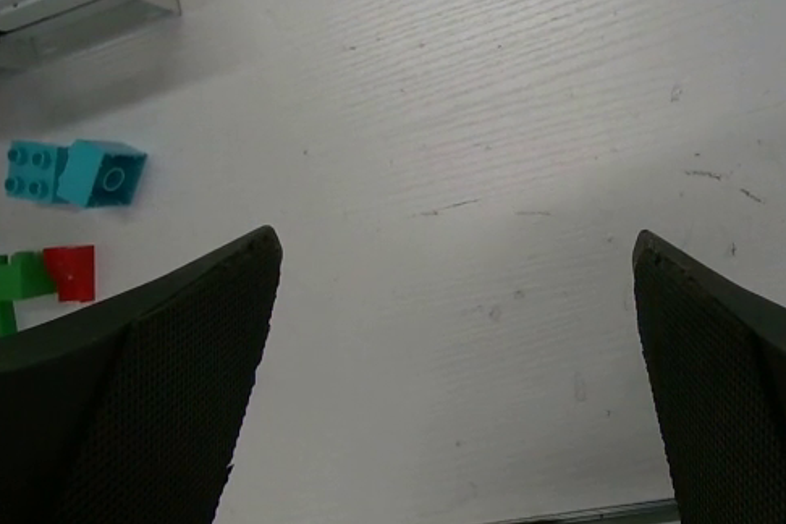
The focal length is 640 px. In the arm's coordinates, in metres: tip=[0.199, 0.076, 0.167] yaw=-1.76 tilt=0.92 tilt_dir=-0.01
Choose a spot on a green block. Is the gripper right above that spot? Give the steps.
Green block: pixel (18, 277)
Going straight down, the gripper lands at: (545, 214)
Offset right in the picture ≈ -0.276 m
Offset up in the picture ≈ -0.037 m
Picture right, in the arm's axes = (cos(yaw), sin(yaw)) = (cos(-1.76), sin(-1.76)) = (-0.188, -0.982)
Picture up, in the arm's axes = (-sin(yaw), cos(yaw)) = (0.982, -0.188)
Move = offset right × picture right + offset up × picture up = -0.276 × (-0.188, -0.982) + (-0.037) × (0.982, -0.188) = (0.016, 0.278) m
Target = tip + move = (0.199, 0.076) + (0.016, 0.278) = (0.215, 0.354) m
Distance to move = √(0.016² + 0.278²) = 0.278 m
Lined up (within 0.02 m)? 0.278 ≥ 0.02, so no
